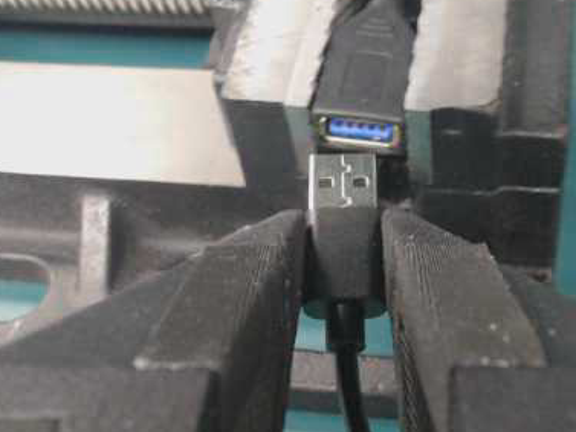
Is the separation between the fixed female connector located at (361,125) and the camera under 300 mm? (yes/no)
yes
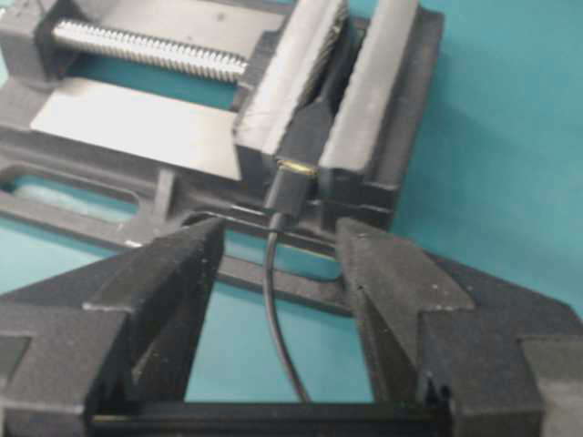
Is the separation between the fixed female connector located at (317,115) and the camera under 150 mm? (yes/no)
no
